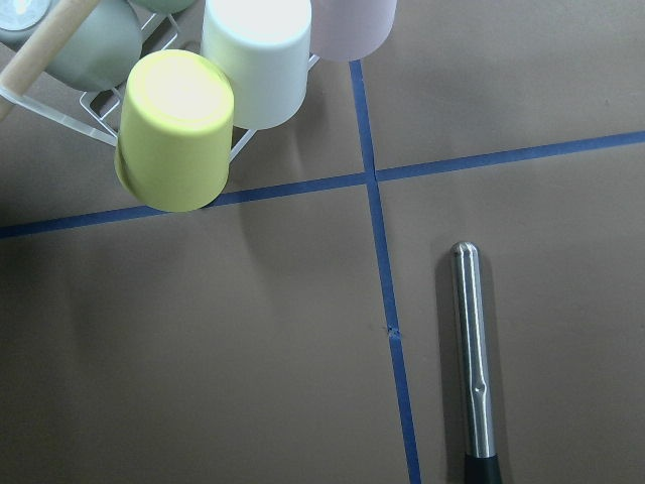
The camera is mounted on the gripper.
- Estimate how far from the lens the steel muddler seen at (x=473, y=357) is. Tell me briefly.
- 379 mm, roughly.
- Estimate how far from the lens pixel (x=15, y=359) is. Tell me briefly.
- 407 mm, roughly.
- Estimate how far from the lens pixel (x=540, y=182) is. Tell me briefly.
- 394 mm, roughly.
- Estimate how far from the lens pixel (x=26, y=275) is. Tell me briefly.
- 407 mm, roughly.
- Estimate how far from the lens pixel (x=79, y=58) is. Tell me briefly.
- 297 mm, roughly.
- Estimate how far from the lens pixel (x=198, y=459) is. Tell me briefly.
- 401 mm, roughly.
- Between pixel (x=26, y=275) and the steel muddler seen at (x=473, y=357), how far is it? Tell me briefly.
- My estimate is 386 mm.
- how far away is pixel (x=77, y=112) from the camera in this shot
Tell me briefly.
- It's 406 mm away.
